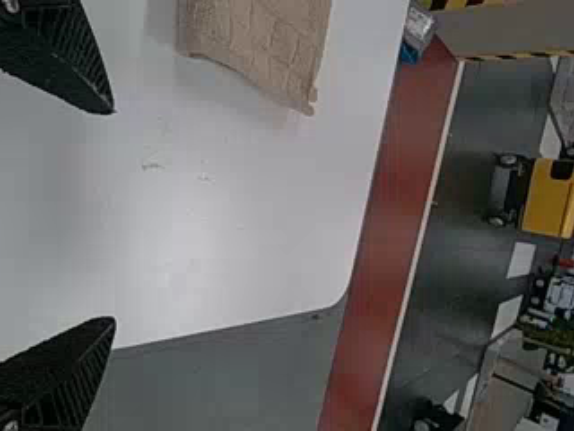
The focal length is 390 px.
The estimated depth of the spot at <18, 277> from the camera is 0.23 m.
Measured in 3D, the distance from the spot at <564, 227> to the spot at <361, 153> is 4.10 m.
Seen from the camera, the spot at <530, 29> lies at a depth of 2.13 m.
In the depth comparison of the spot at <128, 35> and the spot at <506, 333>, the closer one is the spot at <128, 35>.
